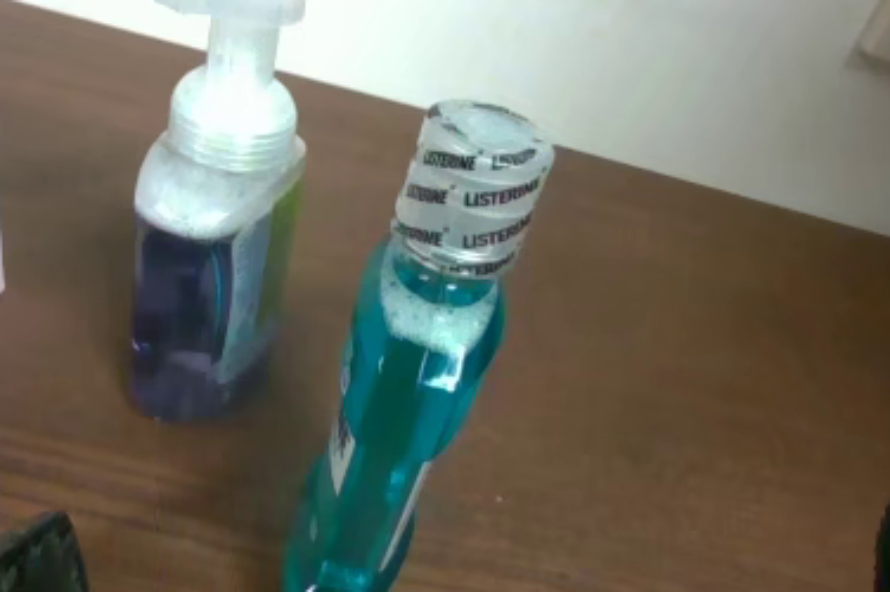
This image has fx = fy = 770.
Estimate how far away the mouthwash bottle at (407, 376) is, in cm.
18.8
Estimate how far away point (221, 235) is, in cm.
25.3
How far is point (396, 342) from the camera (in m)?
0.176
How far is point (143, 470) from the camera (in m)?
0.281
